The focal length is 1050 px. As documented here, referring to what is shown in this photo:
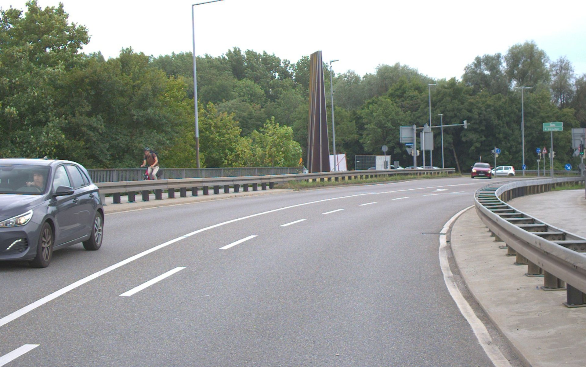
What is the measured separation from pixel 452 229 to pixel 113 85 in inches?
1051

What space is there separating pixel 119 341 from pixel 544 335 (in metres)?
3.52

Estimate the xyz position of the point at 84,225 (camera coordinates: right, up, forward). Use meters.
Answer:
(-3.04, -0.66, 15.33)

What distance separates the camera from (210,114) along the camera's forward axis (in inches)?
2034

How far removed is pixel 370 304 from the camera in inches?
439

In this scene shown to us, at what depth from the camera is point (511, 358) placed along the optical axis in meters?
8.16

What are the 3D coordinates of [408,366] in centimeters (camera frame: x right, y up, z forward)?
(88, -139, 784)

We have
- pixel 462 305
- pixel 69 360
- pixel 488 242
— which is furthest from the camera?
pixel 488 242

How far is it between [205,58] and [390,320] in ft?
127

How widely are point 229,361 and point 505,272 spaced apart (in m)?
6.29

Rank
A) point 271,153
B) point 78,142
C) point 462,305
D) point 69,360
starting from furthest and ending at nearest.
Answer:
point 271,153 > point 78,142 > point 462,305 > point 69,360

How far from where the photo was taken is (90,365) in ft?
24.7

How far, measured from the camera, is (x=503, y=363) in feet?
25.9

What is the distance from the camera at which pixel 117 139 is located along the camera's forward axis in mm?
46098

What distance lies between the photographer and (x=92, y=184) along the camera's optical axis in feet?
52.8

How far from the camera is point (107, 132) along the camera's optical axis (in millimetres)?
46092

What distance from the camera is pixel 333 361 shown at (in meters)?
7.88

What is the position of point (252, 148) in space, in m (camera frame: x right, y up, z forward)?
(-2.14, 1.70, 58.14)

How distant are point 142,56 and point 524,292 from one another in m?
42.5

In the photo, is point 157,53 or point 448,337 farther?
point 157,53

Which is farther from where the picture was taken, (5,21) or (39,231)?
(5,21)

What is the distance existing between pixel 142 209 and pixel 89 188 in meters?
12.2

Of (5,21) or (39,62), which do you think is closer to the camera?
(39,62)
